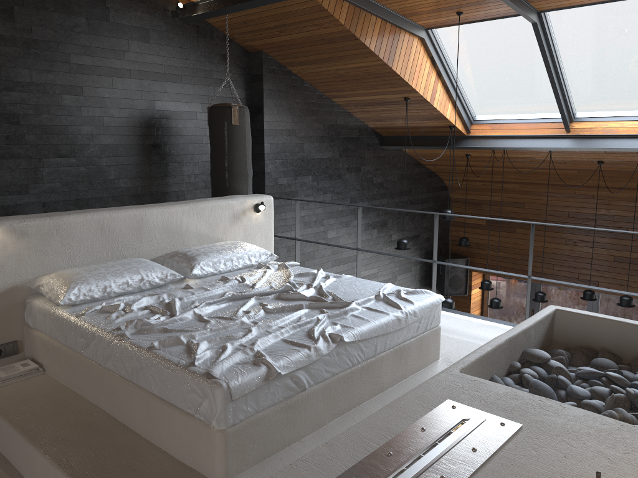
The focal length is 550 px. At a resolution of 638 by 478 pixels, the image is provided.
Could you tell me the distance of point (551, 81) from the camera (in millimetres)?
6111

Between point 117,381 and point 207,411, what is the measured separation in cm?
72

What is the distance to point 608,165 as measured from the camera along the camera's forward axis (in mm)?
7314

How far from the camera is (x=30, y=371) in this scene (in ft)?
10.7

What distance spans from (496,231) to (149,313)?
778cm

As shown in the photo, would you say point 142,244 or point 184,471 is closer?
point 184,471

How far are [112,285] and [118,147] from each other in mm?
2436

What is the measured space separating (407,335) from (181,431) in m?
1.42

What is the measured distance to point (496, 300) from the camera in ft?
25.0

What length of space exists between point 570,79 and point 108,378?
579 centimetres

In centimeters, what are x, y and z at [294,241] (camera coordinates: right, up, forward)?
(-32, -4, 722)

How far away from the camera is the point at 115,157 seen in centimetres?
541

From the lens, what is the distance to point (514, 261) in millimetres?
9568

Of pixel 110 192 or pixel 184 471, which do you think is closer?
pixel 184 471

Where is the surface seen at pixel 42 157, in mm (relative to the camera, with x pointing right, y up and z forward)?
(-2446, 713, 4879)

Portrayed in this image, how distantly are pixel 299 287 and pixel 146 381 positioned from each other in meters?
1.26

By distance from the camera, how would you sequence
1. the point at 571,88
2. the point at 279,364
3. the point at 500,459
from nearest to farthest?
the point at 500,459
the point at 279,364
the point at 571,88

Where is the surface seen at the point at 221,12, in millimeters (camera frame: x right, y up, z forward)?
(-954, 2204, 5404)

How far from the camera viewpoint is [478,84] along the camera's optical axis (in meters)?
6.95

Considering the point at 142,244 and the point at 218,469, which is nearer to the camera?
the point at 218,469

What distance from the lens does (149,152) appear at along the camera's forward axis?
569cm

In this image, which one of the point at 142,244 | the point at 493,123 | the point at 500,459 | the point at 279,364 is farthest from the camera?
the point at 493,123

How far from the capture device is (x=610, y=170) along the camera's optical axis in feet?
24.5
